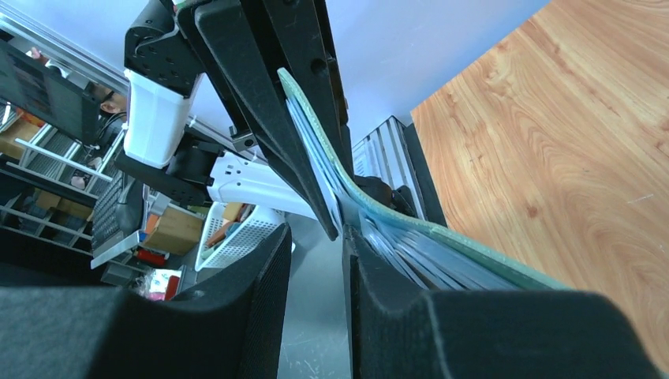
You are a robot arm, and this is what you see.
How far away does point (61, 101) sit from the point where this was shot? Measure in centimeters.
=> Approximately 58.3 centimeters.
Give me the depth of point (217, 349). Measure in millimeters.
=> About 54 millimeters from the camera.
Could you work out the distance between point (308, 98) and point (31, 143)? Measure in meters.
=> approx 4.733 meters
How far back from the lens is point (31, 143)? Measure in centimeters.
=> Around 361.6 centimeters.
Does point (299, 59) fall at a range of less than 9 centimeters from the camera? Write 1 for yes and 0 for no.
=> 0
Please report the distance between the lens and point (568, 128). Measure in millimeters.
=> Close to 448 millimeters.
